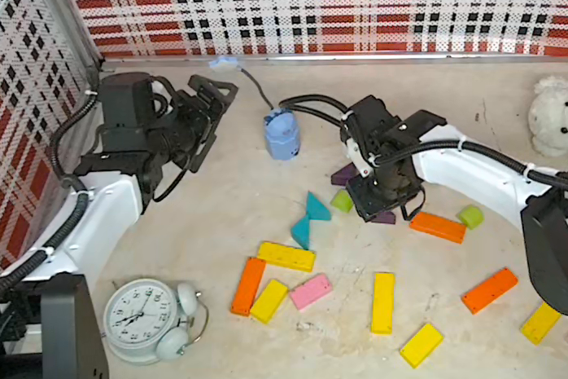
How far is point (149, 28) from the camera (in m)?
1.22
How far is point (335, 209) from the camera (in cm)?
101.2
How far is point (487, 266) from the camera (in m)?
0.94
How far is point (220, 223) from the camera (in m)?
1.00
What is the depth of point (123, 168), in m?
0.64
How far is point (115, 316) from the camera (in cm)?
85.8
